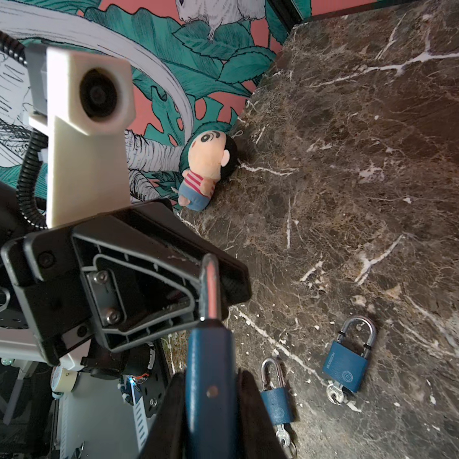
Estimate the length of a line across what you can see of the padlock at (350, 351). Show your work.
Physical size ≈ 7.3 cm
Edges: (339, 382), (364, 316)
Apparent size = √((364 − 339)² + (382 − 316)²) = 71 px
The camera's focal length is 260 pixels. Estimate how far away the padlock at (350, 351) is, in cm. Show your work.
Distance = focal length × physical size / apparent size = 260 × 7.3 / 71 = 26.7 cm
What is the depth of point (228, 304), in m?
0.11
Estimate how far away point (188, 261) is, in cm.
10.4
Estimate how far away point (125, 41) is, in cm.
54.6
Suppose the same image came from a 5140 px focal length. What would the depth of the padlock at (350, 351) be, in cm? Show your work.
Distance = focal length × physical size / apparent size = 5140 × 7.3 / 71 = 528.5 cm
